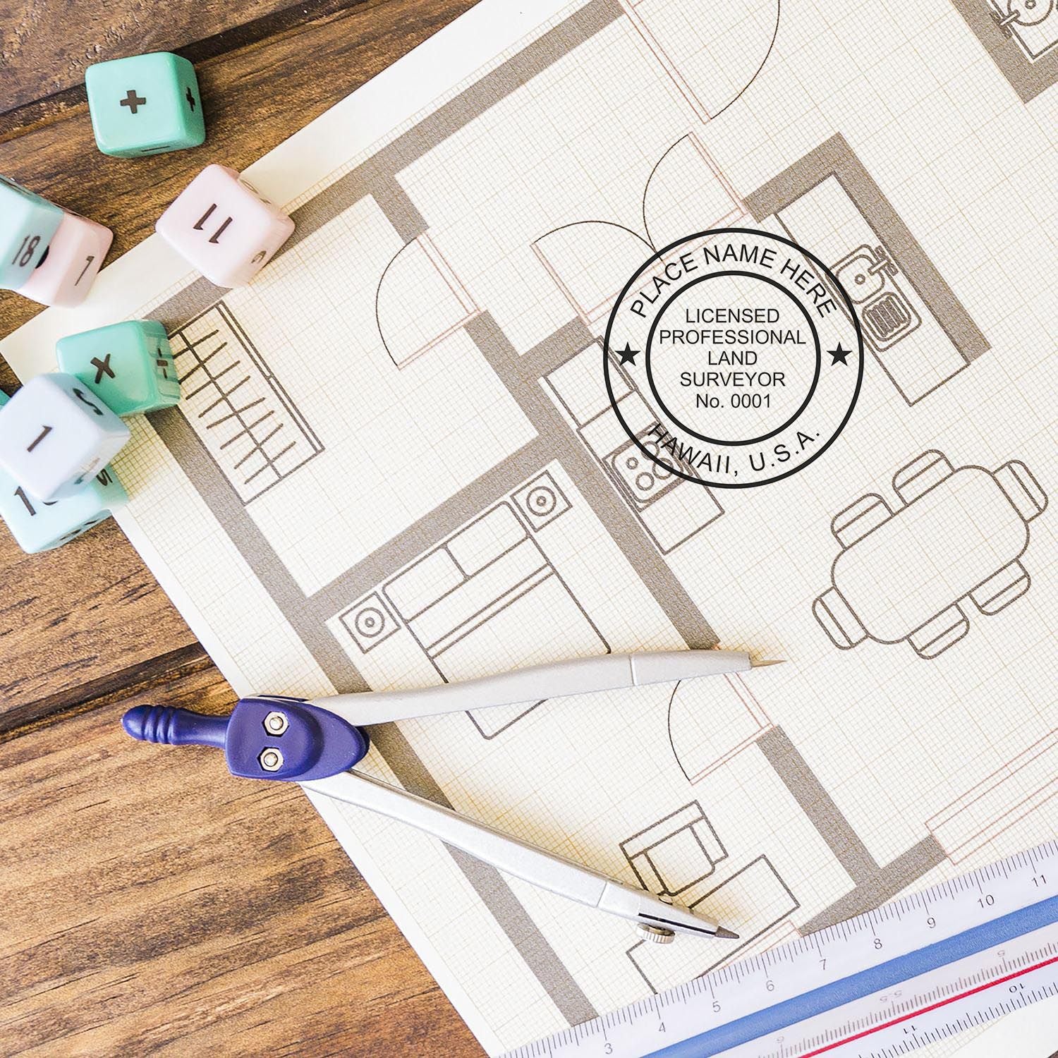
The camera is separated from the pink die at (224, 226) by 250mm.
The distance separating the drafting compass at (344, 740) and the mint green die at (124, 365) is roughly 73mm.
The depth of the drafting compass is 255mm.
Looking through the camera, the mint green die at (124, 365) is about 253mm away.
From the lens, point (788, 433) is about 258mm away.
Along the camera's viewing axis, point (264, 349) is 261mm out.
